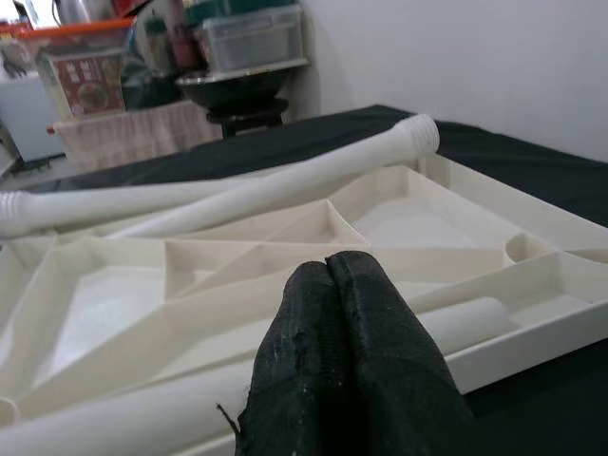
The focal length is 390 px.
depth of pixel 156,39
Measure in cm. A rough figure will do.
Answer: About 122 centimetres.
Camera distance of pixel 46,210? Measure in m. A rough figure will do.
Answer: About 0.40 metres.
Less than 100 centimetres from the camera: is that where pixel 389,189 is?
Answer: Yes.
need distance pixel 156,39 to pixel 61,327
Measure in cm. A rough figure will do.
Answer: About 117 centimetres.
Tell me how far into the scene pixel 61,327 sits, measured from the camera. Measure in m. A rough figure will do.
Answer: About 0.31 metres.
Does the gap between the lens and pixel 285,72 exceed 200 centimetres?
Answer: No.
